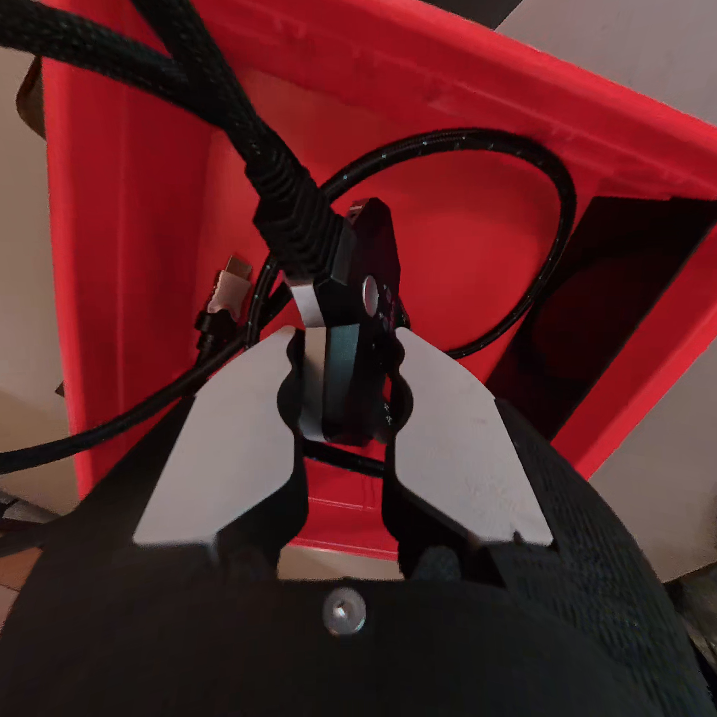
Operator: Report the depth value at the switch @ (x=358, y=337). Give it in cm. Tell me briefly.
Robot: 11.3 centimetres from the camera.
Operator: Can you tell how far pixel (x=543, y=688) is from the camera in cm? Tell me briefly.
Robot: It's roughly 4.4 centimetres from the lens.
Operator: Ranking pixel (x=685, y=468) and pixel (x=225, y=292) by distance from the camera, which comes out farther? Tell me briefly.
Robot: Pixel (x=685, y=468) is deeper.
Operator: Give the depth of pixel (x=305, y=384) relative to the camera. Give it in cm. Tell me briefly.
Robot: 11.3 centimetres from the camera.
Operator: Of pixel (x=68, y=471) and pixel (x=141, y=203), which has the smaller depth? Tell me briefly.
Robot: Pixel (x=141, y=203), I think.
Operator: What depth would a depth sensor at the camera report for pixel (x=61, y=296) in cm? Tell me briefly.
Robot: Roughly 11.5 centimetres from the viewpoint.
